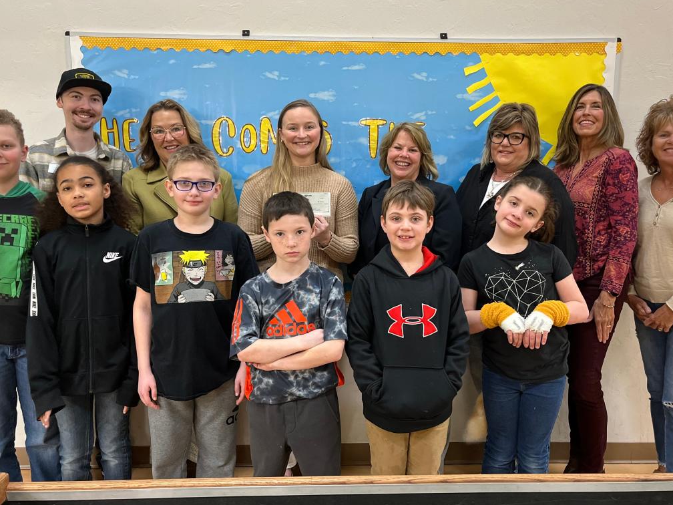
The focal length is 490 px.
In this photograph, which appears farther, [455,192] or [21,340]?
[455,192]

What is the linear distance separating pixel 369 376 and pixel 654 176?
159 centimetres

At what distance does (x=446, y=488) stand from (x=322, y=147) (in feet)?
5.33

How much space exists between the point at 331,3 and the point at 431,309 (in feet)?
5.26

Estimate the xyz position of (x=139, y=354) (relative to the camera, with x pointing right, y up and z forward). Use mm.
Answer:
(-706, -365, 1770)

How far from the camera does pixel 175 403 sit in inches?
71.0

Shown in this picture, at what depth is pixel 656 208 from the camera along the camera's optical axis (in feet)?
6.77

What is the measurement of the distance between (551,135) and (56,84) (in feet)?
8.10

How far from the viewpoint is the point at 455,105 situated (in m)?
2.42

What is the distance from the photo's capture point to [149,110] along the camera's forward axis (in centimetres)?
225

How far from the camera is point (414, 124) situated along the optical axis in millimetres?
2181

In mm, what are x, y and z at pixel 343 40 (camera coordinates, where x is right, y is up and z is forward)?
(35, 1031, 2377)

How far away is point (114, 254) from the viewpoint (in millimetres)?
1784

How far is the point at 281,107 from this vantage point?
2.44 meters

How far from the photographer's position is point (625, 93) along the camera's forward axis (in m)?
2.42

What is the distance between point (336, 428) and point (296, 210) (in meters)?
0.79

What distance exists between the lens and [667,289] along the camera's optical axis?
6.71ft

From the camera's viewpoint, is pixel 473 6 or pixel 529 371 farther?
pixel 473 6

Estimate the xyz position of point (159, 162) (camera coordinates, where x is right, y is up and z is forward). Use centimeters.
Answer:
(-80, 41, 225)

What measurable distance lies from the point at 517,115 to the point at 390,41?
2.53 feet
